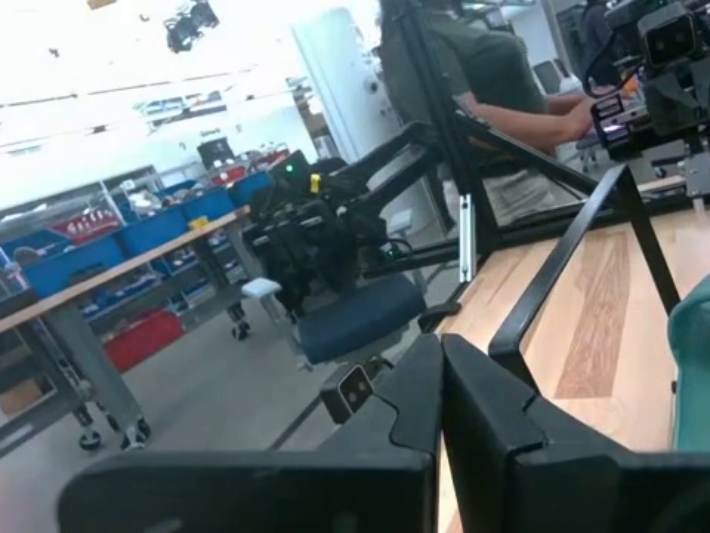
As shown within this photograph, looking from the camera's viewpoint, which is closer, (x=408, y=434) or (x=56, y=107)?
(x=408, y=434)

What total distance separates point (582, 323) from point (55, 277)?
2.529 m

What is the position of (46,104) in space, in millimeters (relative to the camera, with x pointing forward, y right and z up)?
(3607, -2199, 1161)

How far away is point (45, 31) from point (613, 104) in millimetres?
4142

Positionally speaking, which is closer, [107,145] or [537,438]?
[537,438]

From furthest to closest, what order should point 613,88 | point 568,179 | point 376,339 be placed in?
point 376,339 > point 568,179 > point 613,88

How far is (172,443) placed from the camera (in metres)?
2.682

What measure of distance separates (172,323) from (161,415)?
0.851m

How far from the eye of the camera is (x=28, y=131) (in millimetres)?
3581

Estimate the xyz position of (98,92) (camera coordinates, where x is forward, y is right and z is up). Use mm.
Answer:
(3725, -1902, 1296)

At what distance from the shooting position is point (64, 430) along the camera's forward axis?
132.62 inches

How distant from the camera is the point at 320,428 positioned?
2156mm

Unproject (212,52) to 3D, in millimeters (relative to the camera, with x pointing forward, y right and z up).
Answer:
(3971, -1141, 1725)

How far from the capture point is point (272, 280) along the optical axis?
5.835ft

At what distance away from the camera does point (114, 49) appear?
12.246ft

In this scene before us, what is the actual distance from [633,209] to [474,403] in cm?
26.6

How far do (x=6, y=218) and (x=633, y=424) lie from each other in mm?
4152

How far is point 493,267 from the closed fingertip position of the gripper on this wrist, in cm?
66.0

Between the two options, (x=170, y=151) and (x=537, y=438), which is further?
(x=170, y=151)

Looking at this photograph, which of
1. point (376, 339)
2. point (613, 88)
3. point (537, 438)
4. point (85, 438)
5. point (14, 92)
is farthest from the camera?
point (14, 92)

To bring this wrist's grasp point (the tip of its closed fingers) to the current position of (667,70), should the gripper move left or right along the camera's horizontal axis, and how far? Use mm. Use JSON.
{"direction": "right", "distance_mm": 301}

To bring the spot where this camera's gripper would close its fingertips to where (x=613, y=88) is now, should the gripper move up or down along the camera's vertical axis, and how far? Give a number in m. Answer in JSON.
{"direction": "up", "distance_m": 0.225}

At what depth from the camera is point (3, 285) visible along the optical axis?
3464 millimetres

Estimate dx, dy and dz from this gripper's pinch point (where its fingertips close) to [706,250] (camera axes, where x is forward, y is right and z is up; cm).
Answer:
(39.3, 37.2, 3.7)

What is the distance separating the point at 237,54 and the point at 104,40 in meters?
0.953

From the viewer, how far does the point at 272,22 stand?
13.263ft

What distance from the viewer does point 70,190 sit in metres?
3.709
